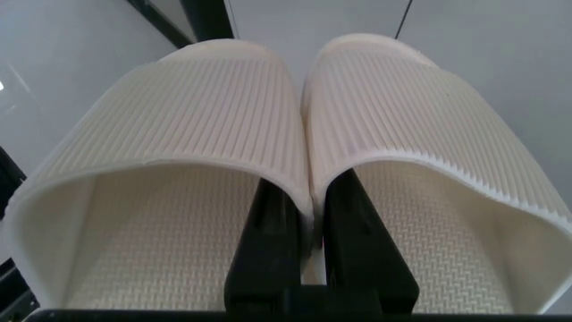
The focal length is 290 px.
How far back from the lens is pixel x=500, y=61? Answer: 17.6 in.
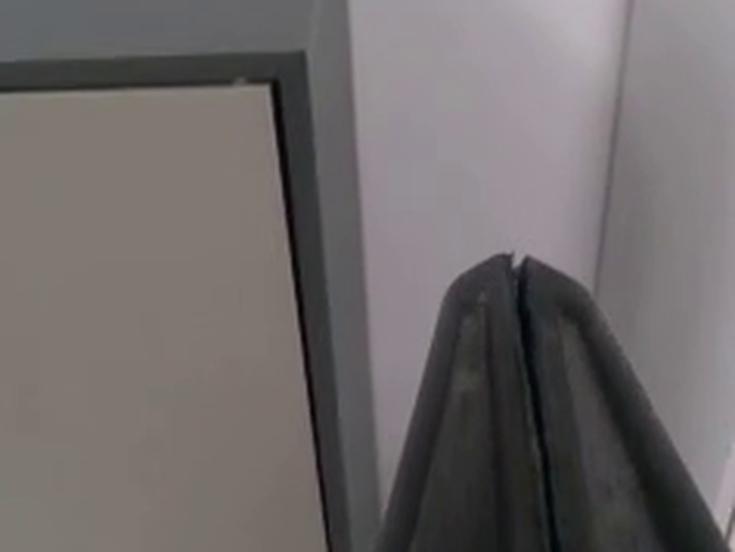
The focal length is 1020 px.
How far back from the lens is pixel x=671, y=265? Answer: 23.6 in.
